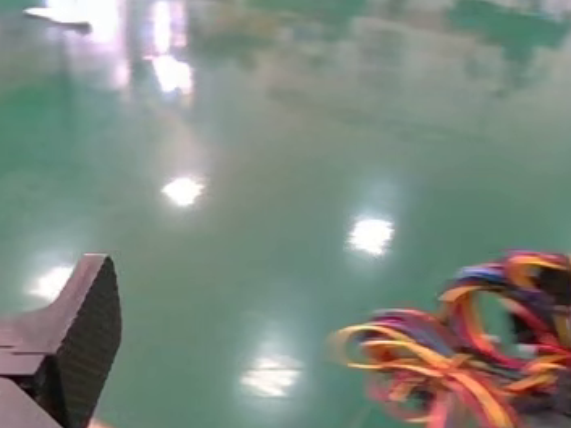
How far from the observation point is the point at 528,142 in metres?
3.055

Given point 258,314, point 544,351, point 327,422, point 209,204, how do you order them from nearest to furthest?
point 544,351 < point 327,422 < point 258,314 < point 209,204

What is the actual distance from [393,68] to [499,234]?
1612mm

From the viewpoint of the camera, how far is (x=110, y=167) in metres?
2.790

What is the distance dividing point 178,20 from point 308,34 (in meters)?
0.843

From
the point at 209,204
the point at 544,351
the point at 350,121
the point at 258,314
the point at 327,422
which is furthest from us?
the point at 350,121

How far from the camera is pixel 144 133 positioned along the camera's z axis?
3.048 m

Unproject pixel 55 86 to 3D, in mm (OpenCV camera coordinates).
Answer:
(-1120, -623, 3481)

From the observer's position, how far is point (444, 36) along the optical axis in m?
4.253

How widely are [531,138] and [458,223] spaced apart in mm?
865

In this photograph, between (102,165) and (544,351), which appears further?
(102,165)

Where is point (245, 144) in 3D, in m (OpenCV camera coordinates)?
(-0.169, -0.291, 2.984)

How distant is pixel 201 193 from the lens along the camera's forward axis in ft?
8.602

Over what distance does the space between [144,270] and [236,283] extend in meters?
0.297

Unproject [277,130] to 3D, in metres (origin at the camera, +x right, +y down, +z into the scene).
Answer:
(-0.034, -0.365, 3.096)

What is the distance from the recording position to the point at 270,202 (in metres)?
2.568

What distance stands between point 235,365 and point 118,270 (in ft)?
1.875

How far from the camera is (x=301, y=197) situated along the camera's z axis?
8.538 feet

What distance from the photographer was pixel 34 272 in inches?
85.72

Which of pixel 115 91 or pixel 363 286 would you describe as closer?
pixel 363 286

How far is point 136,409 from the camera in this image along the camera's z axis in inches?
68.33

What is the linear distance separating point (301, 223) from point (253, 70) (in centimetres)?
152.3

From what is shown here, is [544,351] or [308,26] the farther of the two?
[308,26]
